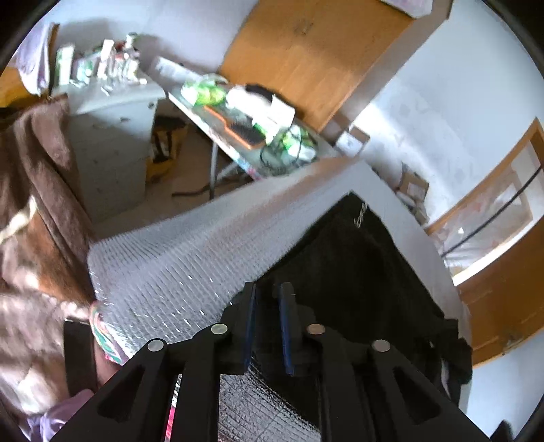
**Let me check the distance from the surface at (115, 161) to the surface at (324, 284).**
Approx. 79.5 cm

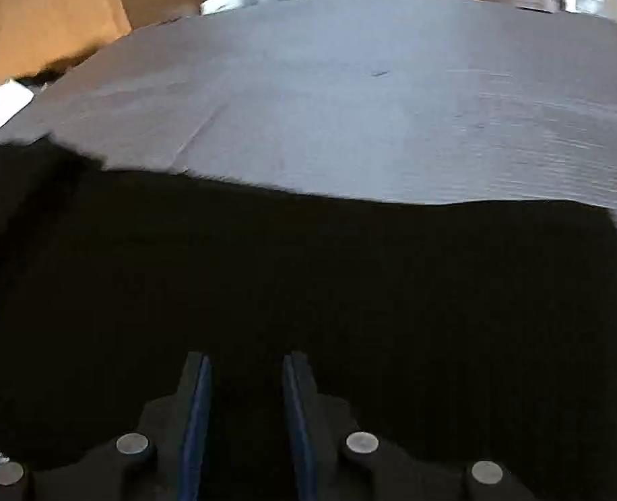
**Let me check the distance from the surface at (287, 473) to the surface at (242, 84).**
Approx. 31.0 cm

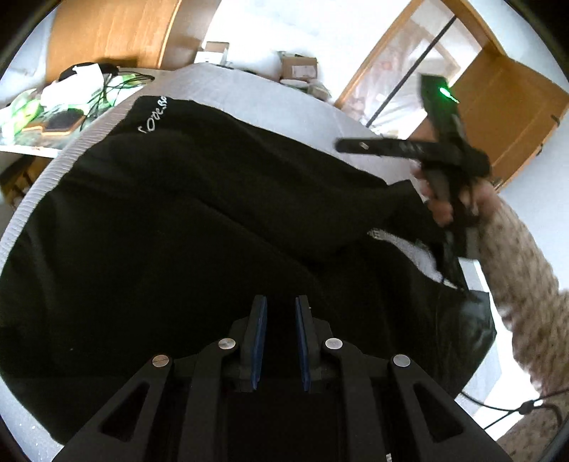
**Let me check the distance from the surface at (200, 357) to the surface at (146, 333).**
Approx. 4.5 cm

